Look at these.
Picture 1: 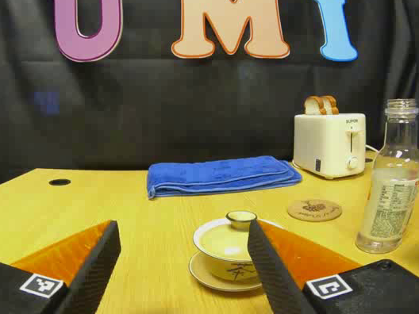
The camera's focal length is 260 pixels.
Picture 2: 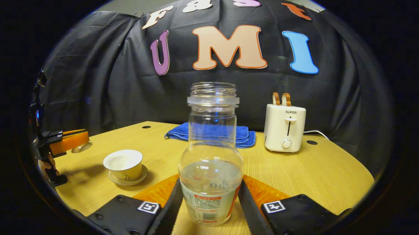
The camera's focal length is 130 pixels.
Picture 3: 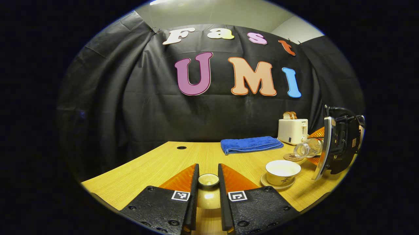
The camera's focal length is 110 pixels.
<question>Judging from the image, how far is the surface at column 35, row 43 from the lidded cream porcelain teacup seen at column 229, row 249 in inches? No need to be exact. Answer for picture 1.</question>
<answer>about 30in</answer>
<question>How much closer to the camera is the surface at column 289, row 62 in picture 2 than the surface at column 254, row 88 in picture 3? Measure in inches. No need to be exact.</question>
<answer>7in</answer>
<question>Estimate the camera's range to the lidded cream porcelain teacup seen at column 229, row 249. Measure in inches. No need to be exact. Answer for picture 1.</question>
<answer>about 8in</answer>
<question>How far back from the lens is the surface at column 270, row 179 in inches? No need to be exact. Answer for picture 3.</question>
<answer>about 6in</answer>
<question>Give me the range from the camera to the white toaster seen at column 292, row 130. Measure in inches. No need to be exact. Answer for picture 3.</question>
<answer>about 17in</answer>
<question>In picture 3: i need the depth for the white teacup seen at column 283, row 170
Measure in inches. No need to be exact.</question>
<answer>about 6in</answer>
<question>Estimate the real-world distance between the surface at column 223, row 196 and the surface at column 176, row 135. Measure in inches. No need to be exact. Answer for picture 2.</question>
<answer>about 17in</answer>
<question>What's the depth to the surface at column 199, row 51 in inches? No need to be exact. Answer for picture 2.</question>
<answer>about 22in</answer>
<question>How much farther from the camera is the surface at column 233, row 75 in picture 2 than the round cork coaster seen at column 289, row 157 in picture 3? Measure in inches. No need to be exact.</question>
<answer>10in</answer>
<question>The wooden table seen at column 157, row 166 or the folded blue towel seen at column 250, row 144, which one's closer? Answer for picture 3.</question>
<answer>the wooden table</answer>
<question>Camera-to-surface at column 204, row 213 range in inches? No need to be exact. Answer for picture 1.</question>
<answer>about 17in</answer>
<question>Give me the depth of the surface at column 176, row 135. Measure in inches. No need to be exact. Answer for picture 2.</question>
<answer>about 19in</answer>
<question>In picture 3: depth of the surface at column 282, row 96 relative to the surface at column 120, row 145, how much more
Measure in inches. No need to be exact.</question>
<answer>about 6in</answer>
